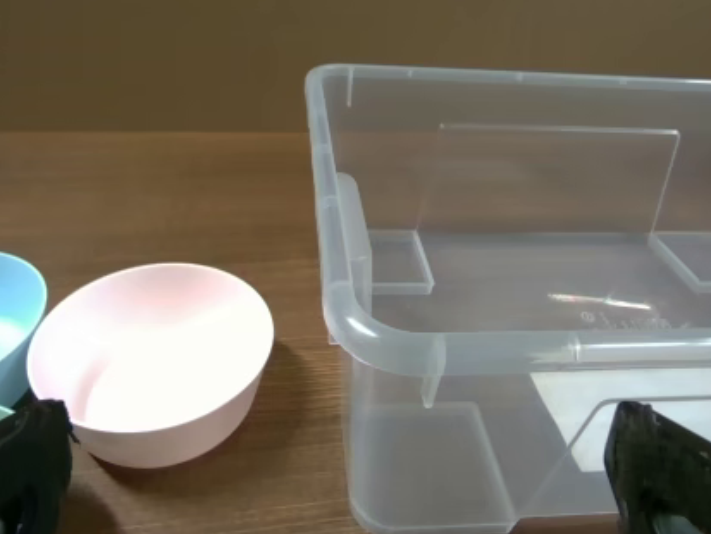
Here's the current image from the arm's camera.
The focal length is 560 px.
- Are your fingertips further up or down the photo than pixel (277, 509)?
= up
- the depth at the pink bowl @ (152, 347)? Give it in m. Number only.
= 0.330
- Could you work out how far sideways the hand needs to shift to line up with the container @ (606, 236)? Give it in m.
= 0.220 to the right
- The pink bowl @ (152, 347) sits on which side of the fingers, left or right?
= left
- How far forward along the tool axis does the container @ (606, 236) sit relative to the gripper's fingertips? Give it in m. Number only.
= 0.343
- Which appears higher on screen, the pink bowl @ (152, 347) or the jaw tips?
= the pink bowl @ (152, 347)
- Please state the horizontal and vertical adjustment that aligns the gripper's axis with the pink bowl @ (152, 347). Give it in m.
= 0.112 to the left / 0.135 down
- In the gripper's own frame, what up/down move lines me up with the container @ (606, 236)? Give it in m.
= 0.136 down
